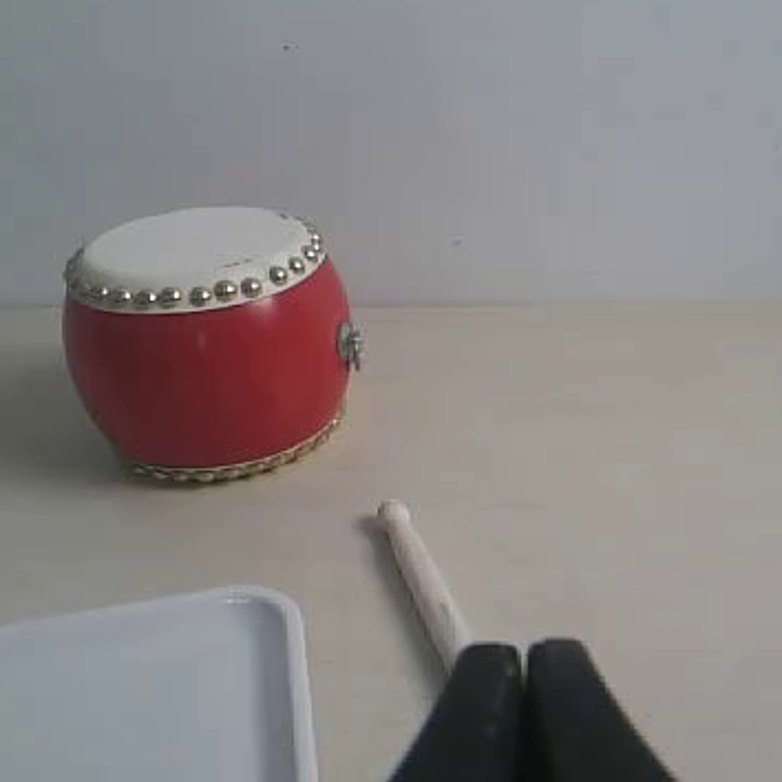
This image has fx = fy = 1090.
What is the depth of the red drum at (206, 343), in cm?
52.2
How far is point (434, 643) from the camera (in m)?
0.43
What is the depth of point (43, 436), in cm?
59.2
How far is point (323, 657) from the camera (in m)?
0.42
